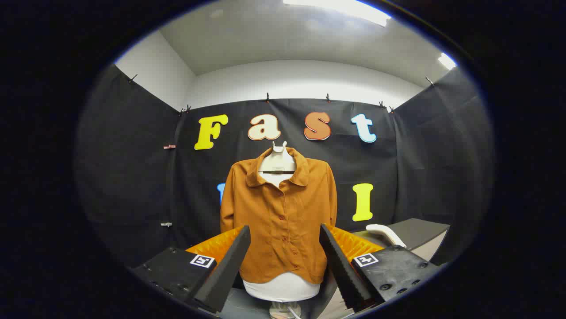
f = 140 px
How much distance separates the camera from the rust-orange buttoned shirt @ (279,221)? Tell me briefly. Close to 0.482m.
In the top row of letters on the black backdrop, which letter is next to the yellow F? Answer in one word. a
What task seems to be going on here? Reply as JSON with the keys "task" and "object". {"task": "handling a garment on a mannequin form", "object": "shirt"}
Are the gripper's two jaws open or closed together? Open, held apart
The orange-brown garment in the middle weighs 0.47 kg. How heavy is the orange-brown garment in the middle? 0.47 kg
What's the distance to pixel (341,225) from the camera position? Answer in a sentence. I'd say 0.886m.
Is the camera closer to pixel (358,156) than to the spot @ (385,233)? Nope
